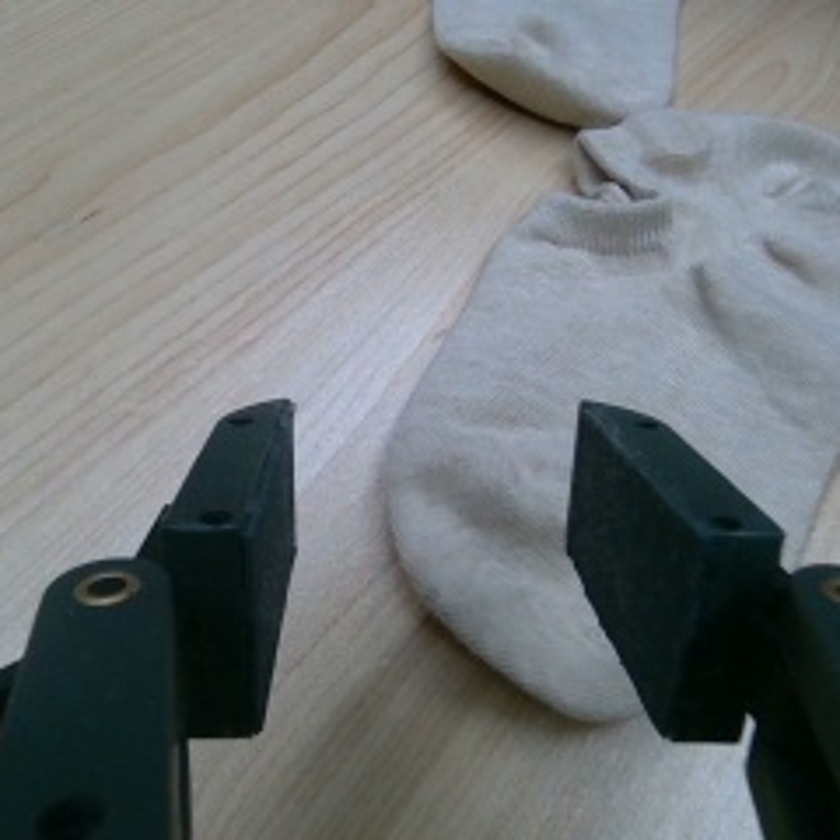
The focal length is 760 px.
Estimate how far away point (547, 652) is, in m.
0.134
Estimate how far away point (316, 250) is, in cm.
19.0
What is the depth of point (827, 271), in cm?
18.0
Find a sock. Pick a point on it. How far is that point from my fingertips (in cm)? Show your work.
Where the fingertips would meet: pixel (425, 470), depth: about 11.4 cm
Sock: pixel (677, 299), depth: about 17.6 cm
Forward = object depth - fingertip depth = 17.6 - 11.4 = 6.2 cm
Right of the fingertips: about 6.4 cm
Down from the fingertips: about -3.6 cm
Total distance = sqrt(forward^2 + right^2 + down^2) = sqrt(6.2^2 + 6.4^2 + (-3.6)^2) = 9.6 cm
